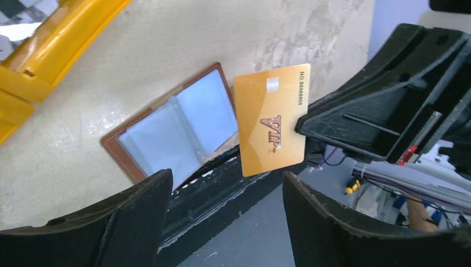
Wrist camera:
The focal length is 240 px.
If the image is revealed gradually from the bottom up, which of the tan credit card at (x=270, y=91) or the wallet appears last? The tan credit card
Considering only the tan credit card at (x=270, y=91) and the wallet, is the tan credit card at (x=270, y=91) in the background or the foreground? The foreground
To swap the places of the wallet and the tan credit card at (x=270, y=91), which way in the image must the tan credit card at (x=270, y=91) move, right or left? Left
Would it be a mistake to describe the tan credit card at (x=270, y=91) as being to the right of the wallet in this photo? No
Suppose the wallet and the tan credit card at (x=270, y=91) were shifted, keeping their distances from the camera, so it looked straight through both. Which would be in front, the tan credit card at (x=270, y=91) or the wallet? The tan credit card
